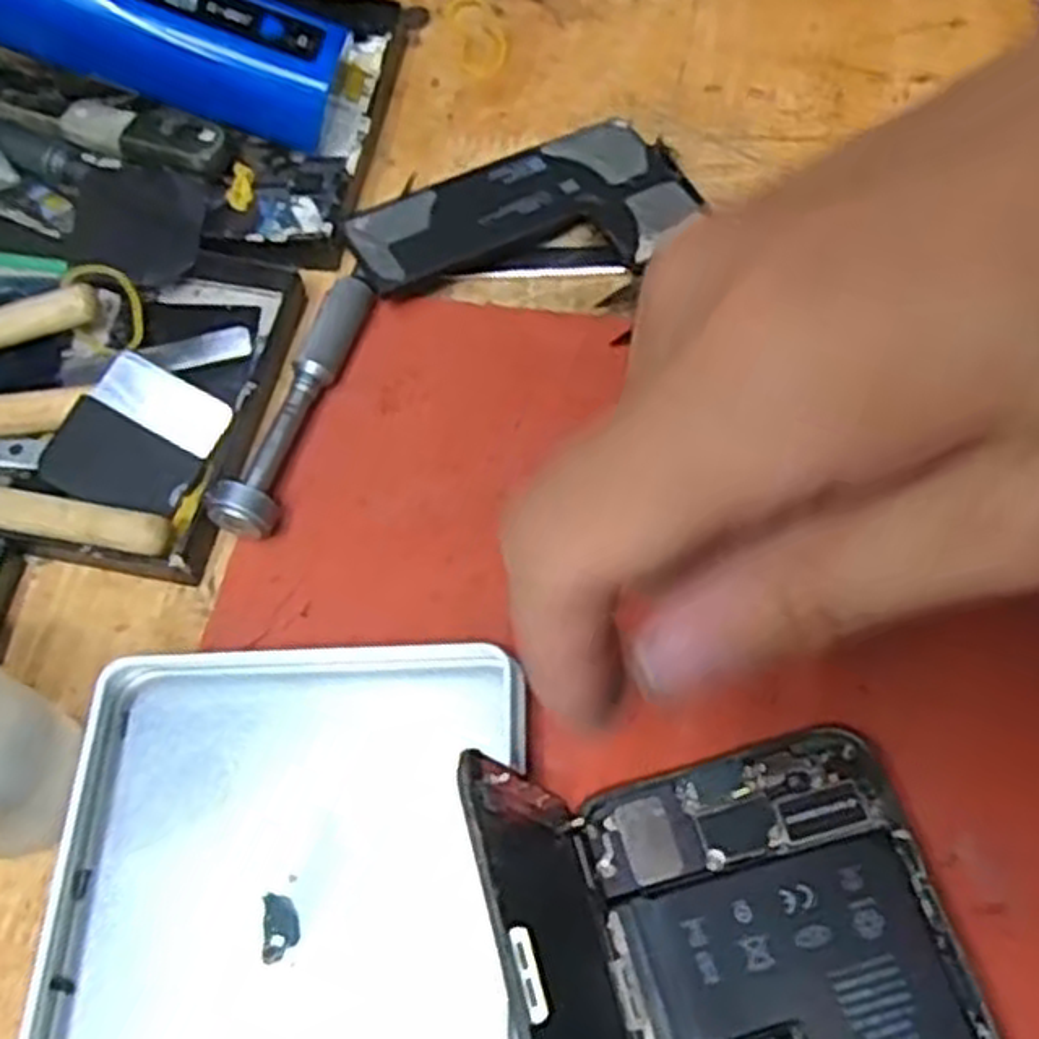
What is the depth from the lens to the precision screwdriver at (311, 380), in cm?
29.1
